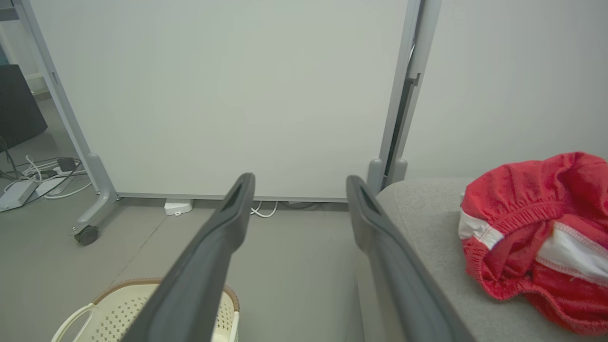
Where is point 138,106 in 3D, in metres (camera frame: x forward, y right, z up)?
(0.665, -0.480, 0.186)

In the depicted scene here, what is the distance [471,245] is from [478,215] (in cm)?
3.3

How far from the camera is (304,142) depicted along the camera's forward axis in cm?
71.1

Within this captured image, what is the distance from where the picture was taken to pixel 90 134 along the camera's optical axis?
2.348 feet

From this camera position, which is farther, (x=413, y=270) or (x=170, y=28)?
(x=170, y=28)

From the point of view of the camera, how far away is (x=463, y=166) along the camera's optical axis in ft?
2.41

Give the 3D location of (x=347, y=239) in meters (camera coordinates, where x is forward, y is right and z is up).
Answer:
(0.757, 0.148, -0.229)

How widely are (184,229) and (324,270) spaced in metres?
0.49

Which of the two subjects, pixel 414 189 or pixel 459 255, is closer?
pixel 459 255

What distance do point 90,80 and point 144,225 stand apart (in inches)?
18.99

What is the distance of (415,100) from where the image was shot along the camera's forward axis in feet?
2.08

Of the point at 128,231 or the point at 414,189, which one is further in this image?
the point at 128,231

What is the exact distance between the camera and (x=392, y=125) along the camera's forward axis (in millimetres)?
677

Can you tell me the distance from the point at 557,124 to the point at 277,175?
859 millimetres

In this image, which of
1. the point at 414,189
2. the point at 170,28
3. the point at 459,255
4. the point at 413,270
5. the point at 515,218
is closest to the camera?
the point at 413,270

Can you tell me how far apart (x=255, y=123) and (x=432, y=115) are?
0.51 metres

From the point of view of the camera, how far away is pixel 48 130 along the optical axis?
1610 mm

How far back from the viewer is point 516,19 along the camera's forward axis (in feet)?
1.69

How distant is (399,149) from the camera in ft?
2.34

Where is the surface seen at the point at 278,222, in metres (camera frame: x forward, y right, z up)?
(0.823, -0.084, -0.188)

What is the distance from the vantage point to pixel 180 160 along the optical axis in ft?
2.48

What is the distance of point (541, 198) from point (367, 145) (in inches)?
19.89

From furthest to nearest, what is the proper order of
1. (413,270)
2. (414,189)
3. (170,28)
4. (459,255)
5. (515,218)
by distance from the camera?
(170,28)
(414,189)
(459,255)
(515,218)
(413,270)
